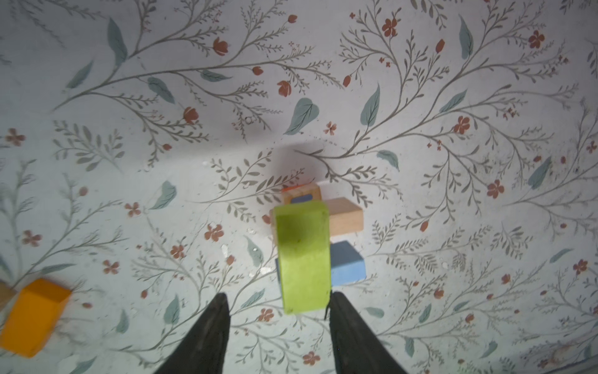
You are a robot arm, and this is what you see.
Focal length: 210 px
[INFO] the tan block located at column 310, row 189 depth value: 0.159 m
[INFO] the green block located at column 302, row 220 actual length: 0.062 m
[INFO] the green block located at column 302, row 220 - width: 0.029 m
